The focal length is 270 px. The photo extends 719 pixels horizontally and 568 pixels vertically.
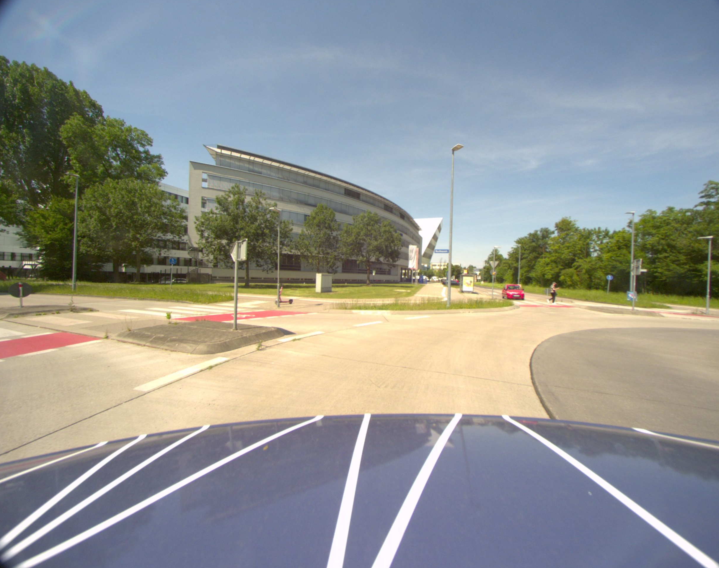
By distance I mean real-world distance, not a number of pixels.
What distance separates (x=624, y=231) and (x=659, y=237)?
13826 millimetres

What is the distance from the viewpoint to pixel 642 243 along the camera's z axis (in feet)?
109

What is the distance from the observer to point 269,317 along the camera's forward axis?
460 inches

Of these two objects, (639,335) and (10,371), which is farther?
(639,335)

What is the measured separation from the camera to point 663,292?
32.4 m

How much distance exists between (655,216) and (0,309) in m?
62.3

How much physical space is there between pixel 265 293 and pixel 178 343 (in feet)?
54.9

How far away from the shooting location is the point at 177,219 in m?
33.1

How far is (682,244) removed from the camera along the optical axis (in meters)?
26.6

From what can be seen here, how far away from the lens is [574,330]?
981 cm

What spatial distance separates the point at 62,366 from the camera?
527cm

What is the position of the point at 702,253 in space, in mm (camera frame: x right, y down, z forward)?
(34805, -3061, 26002)

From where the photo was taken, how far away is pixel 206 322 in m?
10.0

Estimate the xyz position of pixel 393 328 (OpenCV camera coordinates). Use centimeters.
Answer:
(128, 162, 987)

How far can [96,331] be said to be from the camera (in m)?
8.09

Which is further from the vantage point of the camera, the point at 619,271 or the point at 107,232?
the point at 619,271

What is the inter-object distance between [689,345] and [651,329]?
429 centimetres

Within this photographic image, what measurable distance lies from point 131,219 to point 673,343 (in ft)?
147

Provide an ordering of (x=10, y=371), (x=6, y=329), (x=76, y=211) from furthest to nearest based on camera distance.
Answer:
1. (x=76, y=211)
2. (x=6, y=329)
3. (x=10, y=371)

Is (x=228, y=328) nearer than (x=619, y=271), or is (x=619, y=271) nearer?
(x=228, y=328)

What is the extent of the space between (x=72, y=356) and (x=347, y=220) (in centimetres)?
4540

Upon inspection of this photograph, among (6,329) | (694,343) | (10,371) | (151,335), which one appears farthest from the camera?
(6,329)

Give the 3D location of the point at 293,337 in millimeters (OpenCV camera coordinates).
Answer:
(-1819, 1504, 7631)
